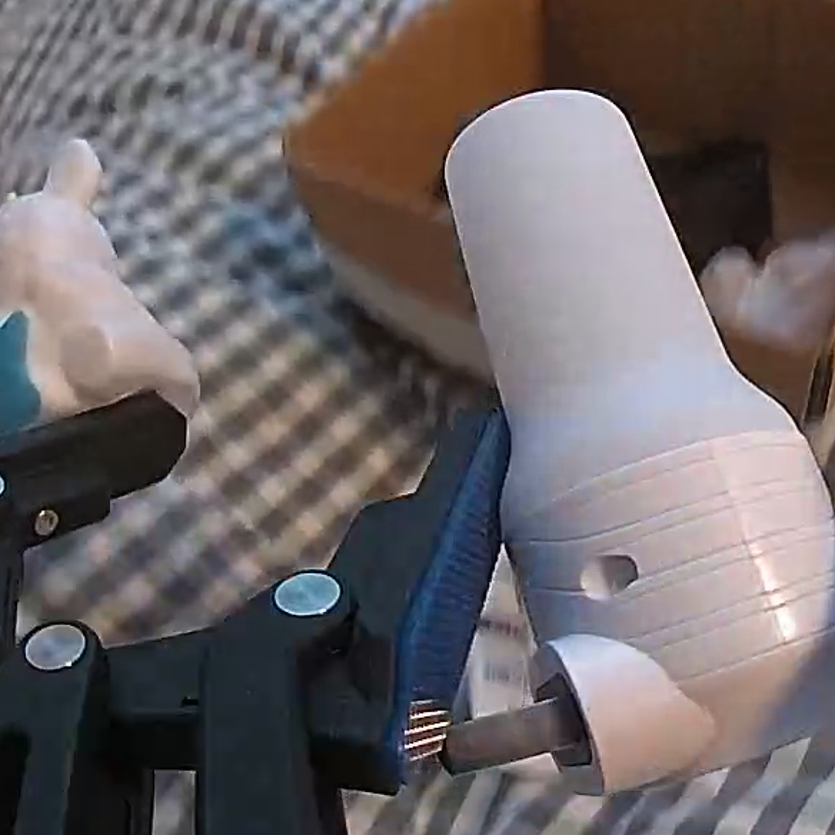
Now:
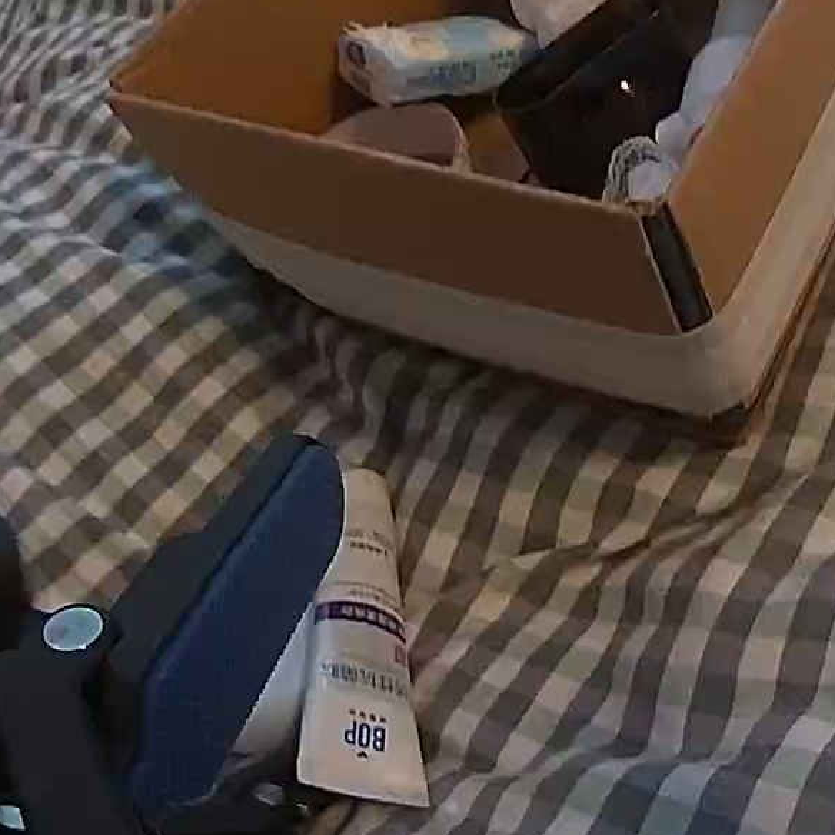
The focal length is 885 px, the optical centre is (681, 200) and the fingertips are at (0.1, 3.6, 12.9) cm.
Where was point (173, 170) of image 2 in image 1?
[323, 230]
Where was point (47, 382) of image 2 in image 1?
[194, 406]
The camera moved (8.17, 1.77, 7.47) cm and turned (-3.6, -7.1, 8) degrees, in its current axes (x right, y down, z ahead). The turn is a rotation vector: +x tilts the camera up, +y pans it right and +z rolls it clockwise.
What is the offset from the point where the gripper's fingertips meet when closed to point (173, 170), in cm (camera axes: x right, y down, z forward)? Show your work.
Match in image 1: (323, 230)
Lens distortion: too large to triangulate
Depth ≈ 26.0 cm
Right of the camera ≈ -16.9 cm
Down from the camera ≈ -1.0 cm
Offset = (right, down, depth) - fingertips = (-16.9, -1.0, 26.0) - (0.1, 3.6, 12.9) = (-17.0, -4.6, 13.1) cm
If I closed now, would that point be between the fingertips? no
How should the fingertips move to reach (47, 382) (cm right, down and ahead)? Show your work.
Match in image 1: (194, 406)
Lens distortion: too large to triangulate
Depth ≈ 24.0 cm
Right of the camera ≈ -21.6 cm
Down from the camera ≈ 6.2 cm
Offset = (right, down, depth) - fingertips = (-21.6, 6.2, 24.0) - (0.1, 3.6, 12.9) = (-21.7, 2.6, 11.1) cm
If I closed now, would that point be between the fingertips? no
